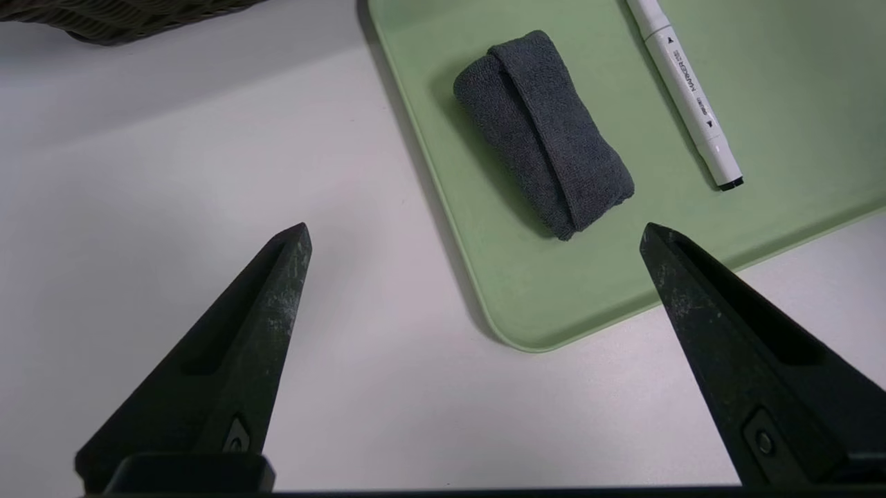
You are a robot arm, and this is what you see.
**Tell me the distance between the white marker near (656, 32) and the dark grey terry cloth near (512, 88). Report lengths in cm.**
12.3 cm

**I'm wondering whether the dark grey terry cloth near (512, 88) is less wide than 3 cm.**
no

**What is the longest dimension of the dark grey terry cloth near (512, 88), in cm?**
11.4 cm

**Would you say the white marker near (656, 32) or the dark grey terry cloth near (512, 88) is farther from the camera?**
the white marker

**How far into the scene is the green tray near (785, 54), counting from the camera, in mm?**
320 mm

